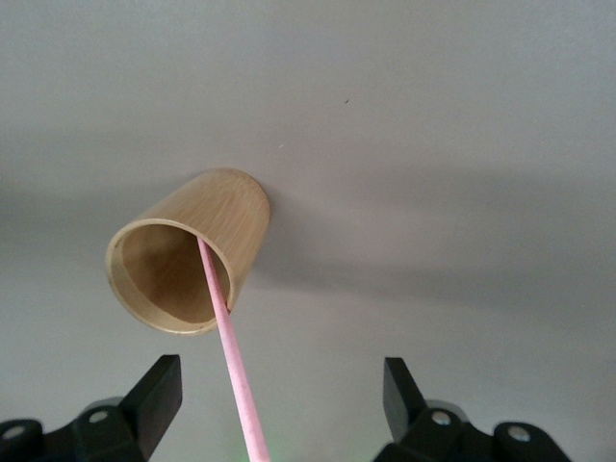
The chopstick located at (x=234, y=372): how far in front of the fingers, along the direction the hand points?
3 centimetres or so.
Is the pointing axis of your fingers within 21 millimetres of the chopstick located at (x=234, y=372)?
no
